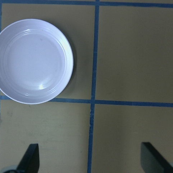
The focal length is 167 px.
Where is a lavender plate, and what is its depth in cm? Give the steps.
Pixel: (31, 61)
Edges: (31, 18), (31, 104)
Apparent size = 104 - 18 = 86 px
Real size ≈ 20.1 cm
Depth = focal length · real size / apparent size = 167 · 20.1 / 86 = 39.0 cm
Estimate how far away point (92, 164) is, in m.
0.425
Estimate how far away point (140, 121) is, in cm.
41.5
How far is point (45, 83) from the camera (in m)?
0.417
